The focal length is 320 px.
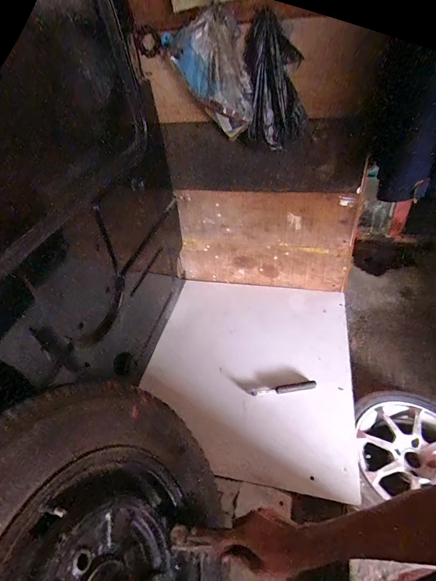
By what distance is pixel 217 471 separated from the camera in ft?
2.334

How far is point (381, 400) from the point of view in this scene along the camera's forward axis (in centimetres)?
129.0

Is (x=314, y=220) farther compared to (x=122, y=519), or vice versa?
(x=314, y=220)

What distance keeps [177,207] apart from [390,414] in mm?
1105

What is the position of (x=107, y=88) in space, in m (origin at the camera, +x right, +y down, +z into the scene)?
(-0.254, -0.466, 0.744)

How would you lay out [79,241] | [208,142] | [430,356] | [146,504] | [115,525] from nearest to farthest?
[115,525] → [146,504] → [79,241] → [208,142] → [430,356]

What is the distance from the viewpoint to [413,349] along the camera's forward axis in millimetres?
1618

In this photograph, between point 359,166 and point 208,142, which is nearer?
point 359,166

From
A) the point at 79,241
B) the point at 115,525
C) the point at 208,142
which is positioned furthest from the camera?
the point at 208,142

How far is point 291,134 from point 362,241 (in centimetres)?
149.0

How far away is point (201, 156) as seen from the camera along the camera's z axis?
0.901 meters

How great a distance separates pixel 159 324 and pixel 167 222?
31.5 cm

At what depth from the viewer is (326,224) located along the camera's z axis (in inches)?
35.35

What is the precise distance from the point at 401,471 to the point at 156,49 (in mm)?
1434

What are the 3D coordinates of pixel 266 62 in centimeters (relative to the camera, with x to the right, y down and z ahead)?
(10.0, -47.4, 67.4)

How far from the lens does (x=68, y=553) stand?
0.376m

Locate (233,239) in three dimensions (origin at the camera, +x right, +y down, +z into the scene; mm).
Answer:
(49, -160, 1024)

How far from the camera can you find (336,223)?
895 mm

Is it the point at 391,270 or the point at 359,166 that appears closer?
the point at 359,166

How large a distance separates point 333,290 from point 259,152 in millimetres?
510

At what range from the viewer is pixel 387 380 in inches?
54.41

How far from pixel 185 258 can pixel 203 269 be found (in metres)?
0.072

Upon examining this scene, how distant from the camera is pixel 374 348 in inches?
65.00
